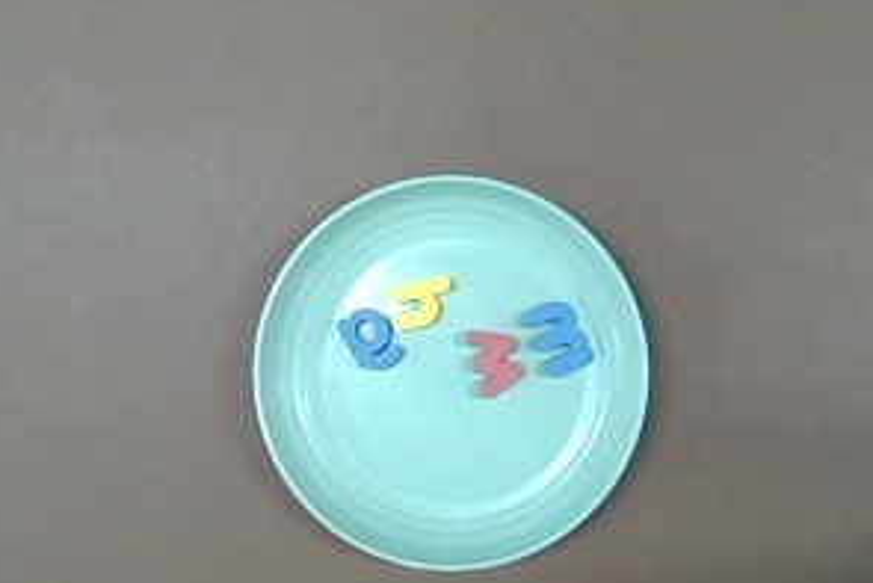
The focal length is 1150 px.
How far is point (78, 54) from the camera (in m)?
0.589
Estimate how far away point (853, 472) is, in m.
0.604
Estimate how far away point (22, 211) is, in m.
0.598
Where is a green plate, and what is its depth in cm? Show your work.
Pixel: (445, 451)
Edges: (451, 176), (451, 569)
Span in the image = 569 - 176 = 393 px
Physical span ≈ 19.9 cm
Distance from the camera = focal length × physical span / span in the image = 1150 × 19.9 / 393 = 58.2 cm
